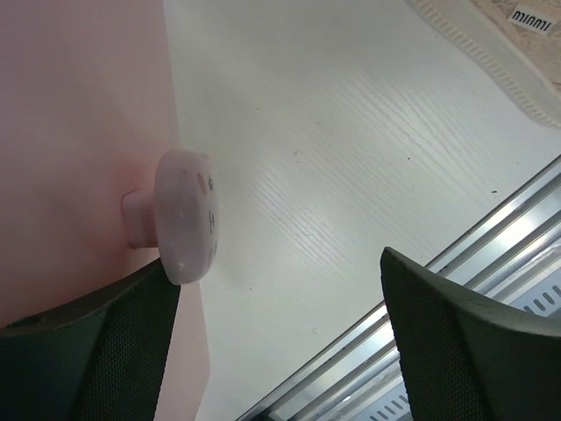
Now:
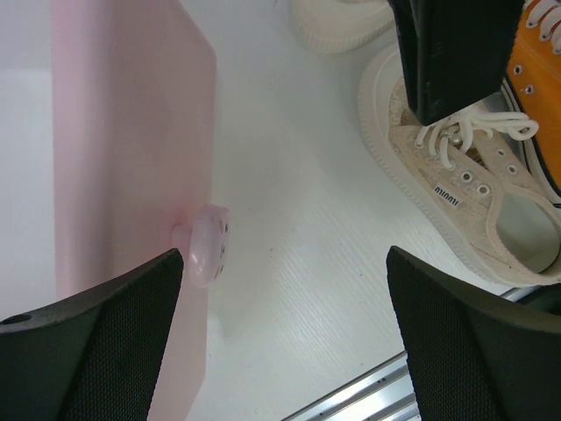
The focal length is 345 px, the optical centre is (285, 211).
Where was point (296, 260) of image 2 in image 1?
[329, 158]
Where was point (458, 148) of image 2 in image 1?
out of view
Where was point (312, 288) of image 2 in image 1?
[353, 186]
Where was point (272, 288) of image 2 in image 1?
[306, 197]
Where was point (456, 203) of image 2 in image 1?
[546, 26]
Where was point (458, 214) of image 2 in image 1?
[546, 44]
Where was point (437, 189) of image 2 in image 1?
[517, 15]
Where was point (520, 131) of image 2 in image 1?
out of view
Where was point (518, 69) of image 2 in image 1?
out of view
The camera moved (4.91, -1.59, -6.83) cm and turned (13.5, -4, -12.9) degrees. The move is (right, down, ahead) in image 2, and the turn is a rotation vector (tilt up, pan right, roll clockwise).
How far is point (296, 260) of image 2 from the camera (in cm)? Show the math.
In image 1: (329, 158)
Lens distortion: small
With the camera's turn undone = (329, 158) rotated by (-13.5, 4, 12.9) degrees = (355, 253)
Shift in x = 355 - 296 = 59 px
Pixels from centre = 355 - 285 = 70 px
Depth = (focal length · move right - pixels from centre · move ahead) / shift = (345 · 4.91 - 70 · (-6.83)) / 59 = (1693.95 - (-478.1)) / 59 = 2172.05 / 59 = 36.8 cm
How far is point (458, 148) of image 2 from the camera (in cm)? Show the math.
In image 1: out of view, so can't triangulate
Depth by eye ≈ 28.0 cm
